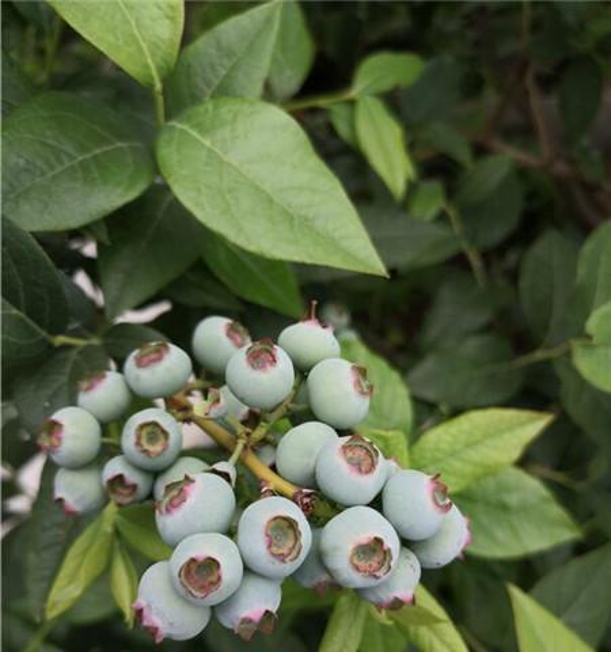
Tell me how wide the green leaf @ x=261, y=185 is. I need it in cm. Tell me briefly. The green leaf @ x=261, y=185: about 2.3 cm.
Width of the cluster of unripe fruit @ x=268, y=518 please. I need it in cm. Answer in a sentence. I'd put it at 6.7 cm.
what is distance of the unripe blueberry @ x=166, y=607 to the camera
I need it in cm. Tell me briefly. 20.2 cm.
How far away does the cluster of unripe fruit @ x=268, y=518 sit from the point where this was shot in cm? Tell me briefly. Looks like 19.7 cm.
Depth to the green leaf @ x=261, y=185, please. I need it in cm. Tell me briefly. Maybe 23.1 cm.
If you stretched a string from the green leaf @ x=261, y=185 straight to the unripe blueberry @ x=166, y=607, how long would it be in cm? Tell me briefly. Somewhere around 7.4 cm.
